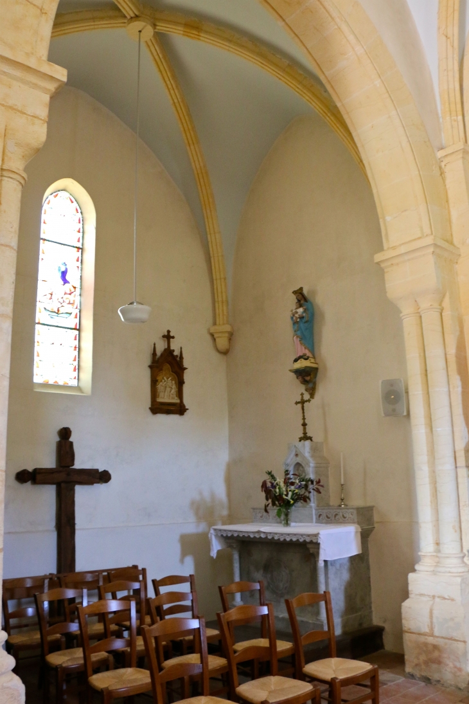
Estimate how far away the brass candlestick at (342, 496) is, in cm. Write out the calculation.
Endpoints: (341, 483), (344, 507)
Physical size ~ 28.2 cm
Apparent size = sqrt((344 - 341)**2 + (507 - 483)**2) = 24 px
Focal length ~ 640 px
Distance from the camera = focal length * physical size / apparent size = 640 * 28.2 / 24 = 752.0 cm
